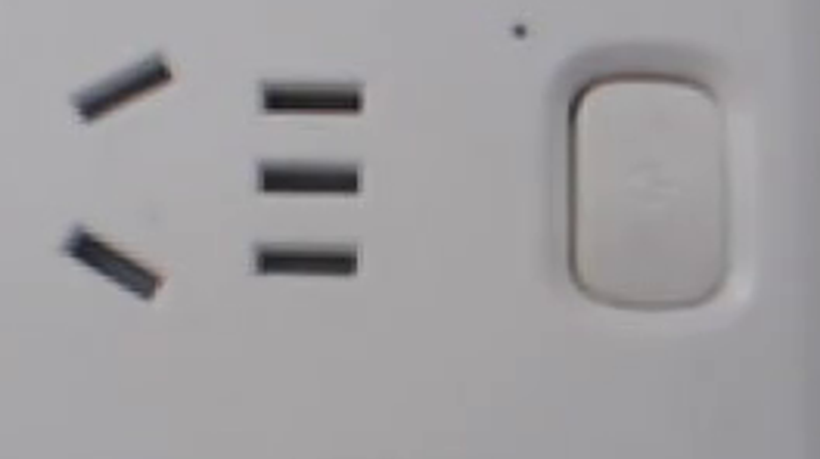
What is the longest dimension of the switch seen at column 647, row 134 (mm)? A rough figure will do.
~17mm.
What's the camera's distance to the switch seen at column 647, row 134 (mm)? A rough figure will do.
~112mm.
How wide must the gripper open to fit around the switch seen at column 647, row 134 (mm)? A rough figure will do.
~11mm.
